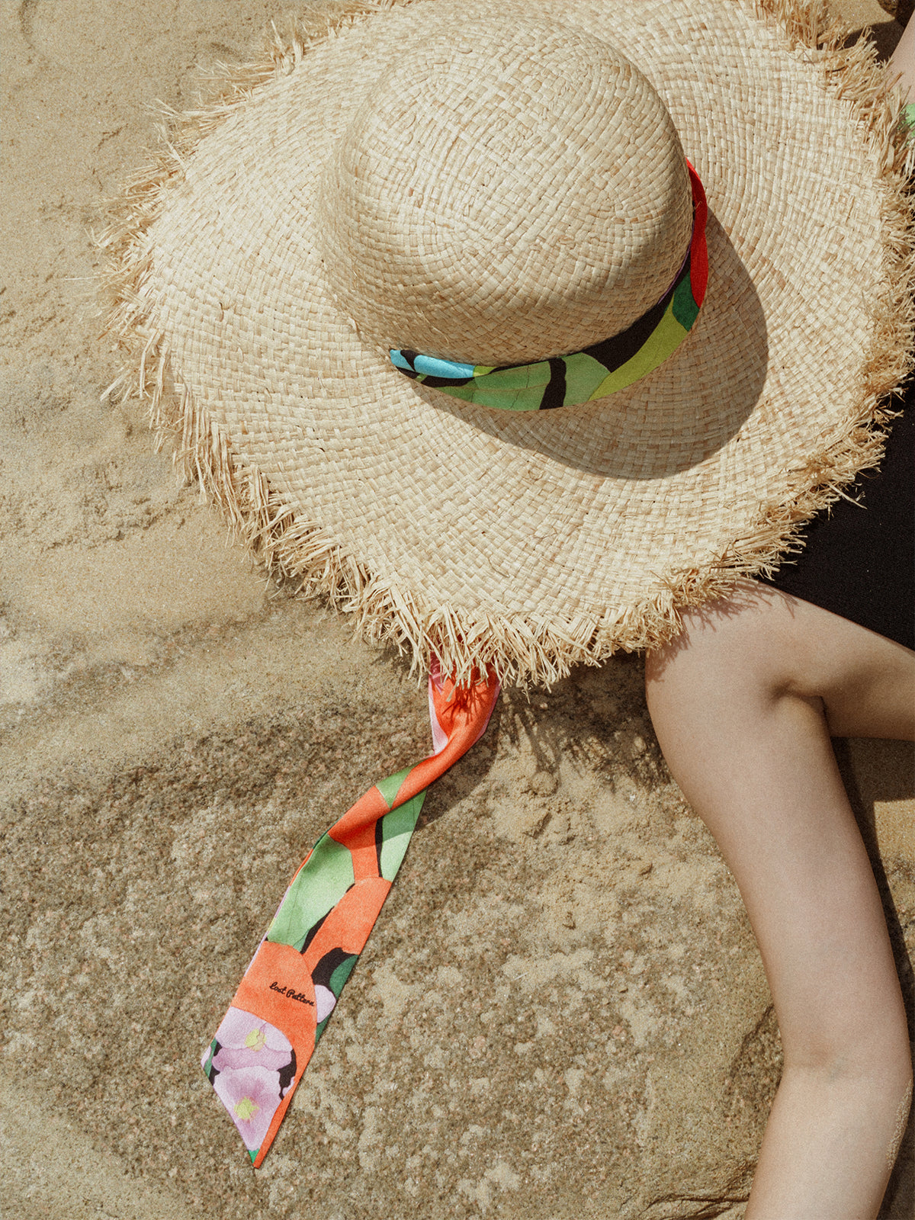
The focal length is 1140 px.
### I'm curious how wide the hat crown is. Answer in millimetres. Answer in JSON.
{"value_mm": 180}

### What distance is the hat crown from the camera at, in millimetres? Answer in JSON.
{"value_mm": 542}

